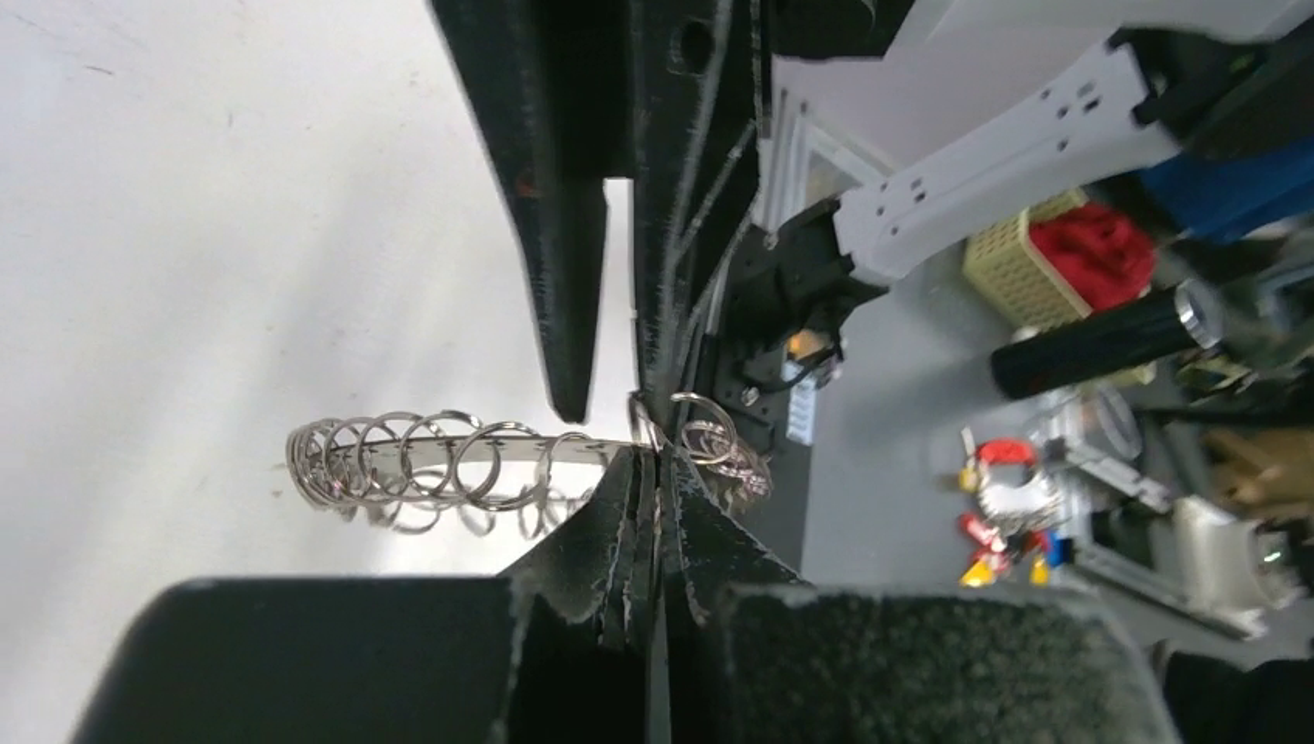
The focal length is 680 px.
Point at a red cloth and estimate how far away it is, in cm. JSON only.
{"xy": [1093, 244], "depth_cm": 87.3}
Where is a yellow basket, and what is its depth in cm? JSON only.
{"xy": [1011, 272], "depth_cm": 80.2}
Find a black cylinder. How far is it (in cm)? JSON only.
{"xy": [1166, 324], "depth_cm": 66.0}
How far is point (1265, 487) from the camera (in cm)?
316.0
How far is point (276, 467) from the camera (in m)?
0.388
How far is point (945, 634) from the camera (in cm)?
3.2
